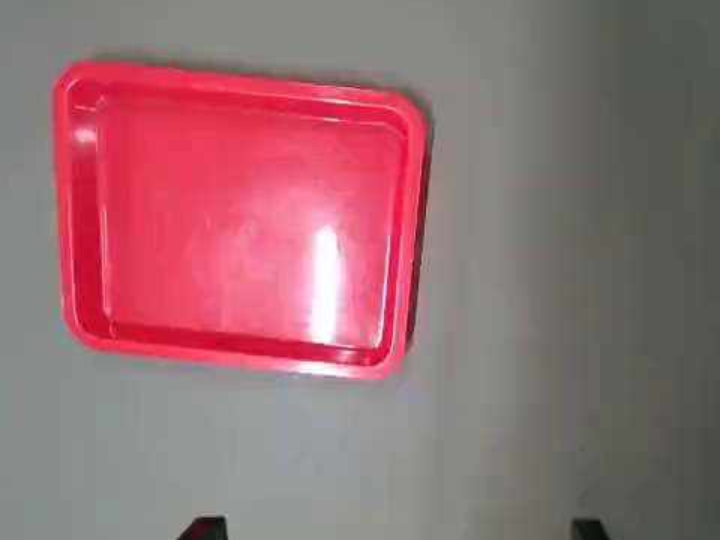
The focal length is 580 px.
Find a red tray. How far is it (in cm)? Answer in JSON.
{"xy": [240, 212], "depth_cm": 56.3}
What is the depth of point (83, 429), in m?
0.63
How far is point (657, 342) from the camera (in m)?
0.58
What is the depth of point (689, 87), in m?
0.52
